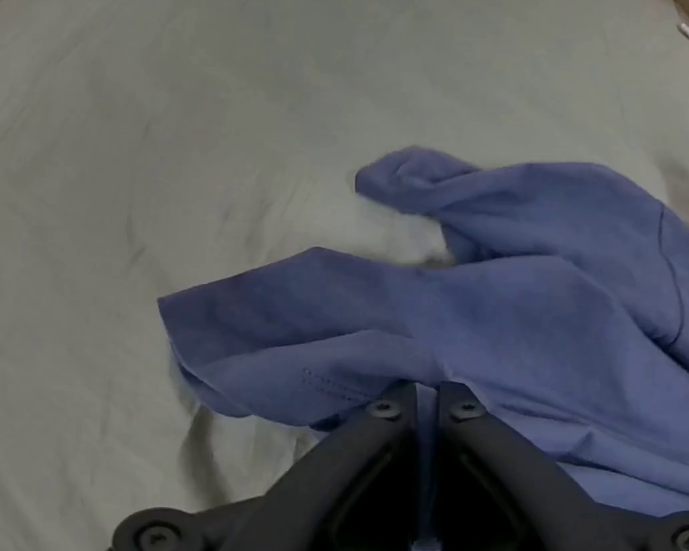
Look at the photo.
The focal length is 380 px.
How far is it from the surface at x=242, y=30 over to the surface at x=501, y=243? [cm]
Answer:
About 26 centimetres, straight-line.
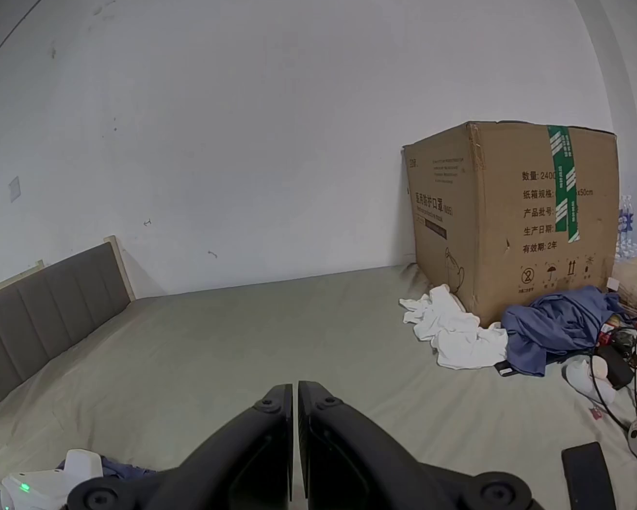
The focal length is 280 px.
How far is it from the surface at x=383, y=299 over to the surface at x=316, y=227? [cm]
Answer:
About 46 centimetres, straight-line.
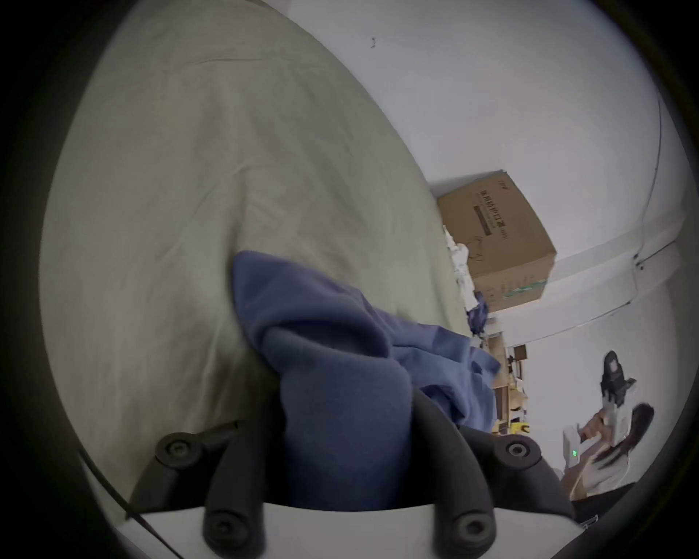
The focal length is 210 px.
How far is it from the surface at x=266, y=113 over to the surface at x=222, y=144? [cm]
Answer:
About 6 centimetres, straight-line.
